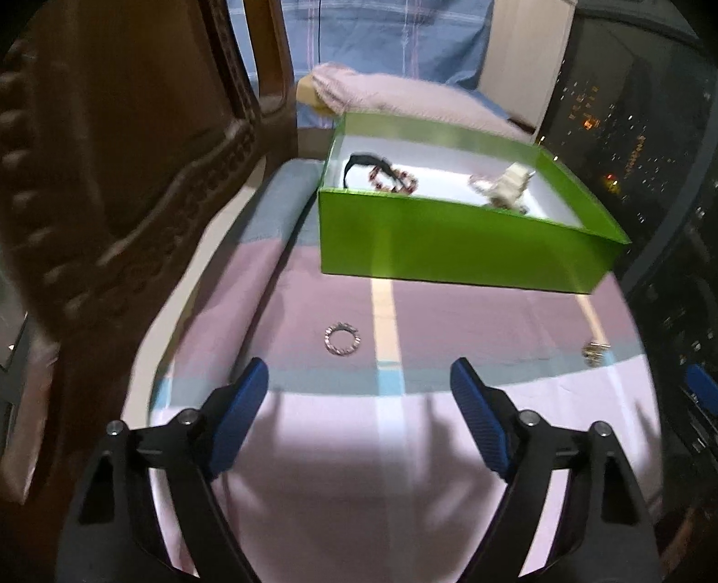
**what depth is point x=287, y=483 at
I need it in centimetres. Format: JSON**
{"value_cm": 11.5}

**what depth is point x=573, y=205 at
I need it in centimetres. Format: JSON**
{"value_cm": 24.2}

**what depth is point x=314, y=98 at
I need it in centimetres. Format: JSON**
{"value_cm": 36.1}

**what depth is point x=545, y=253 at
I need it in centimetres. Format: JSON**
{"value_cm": 18.2}

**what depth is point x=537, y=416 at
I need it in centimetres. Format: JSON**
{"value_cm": 7.1}

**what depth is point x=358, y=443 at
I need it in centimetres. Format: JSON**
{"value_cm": 13.4}

